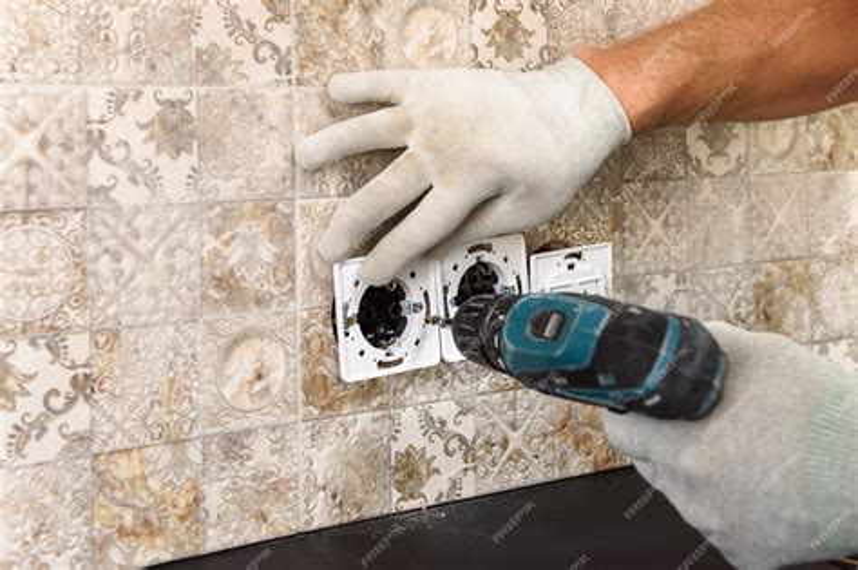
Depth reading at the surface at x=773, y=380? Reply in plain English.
612 mm, roughly.
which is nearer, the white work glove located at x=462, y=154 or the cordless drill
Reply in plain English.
The cordless drill is in front.
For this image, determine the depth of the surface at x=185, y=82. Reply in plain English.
Looks like 742 mm.
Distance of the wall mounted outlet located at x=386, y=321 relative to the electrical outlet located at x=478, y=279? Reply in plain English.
Around 66 mm, point to point.
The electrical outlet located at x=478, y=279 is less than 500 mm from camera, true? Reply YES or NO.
NO
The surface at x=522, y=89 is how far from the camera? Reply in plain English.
It's 774 mm away.
